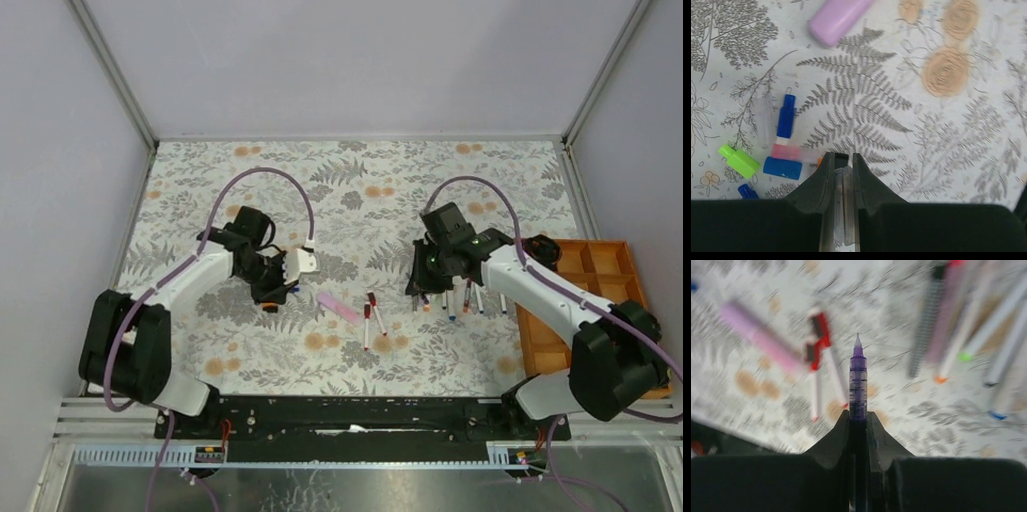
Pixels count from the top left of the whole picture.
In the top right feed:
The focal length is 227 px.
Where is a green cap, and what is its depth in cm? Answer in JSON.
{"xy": [739, 162], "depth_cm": 18.8}
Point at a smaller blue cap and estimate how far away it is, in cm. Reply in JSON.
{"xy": [747, 191], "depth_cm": 20.1}
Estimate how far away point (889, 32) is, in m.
0.172
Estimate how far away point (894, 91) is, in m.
0.187
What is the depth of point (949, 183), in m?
0.217
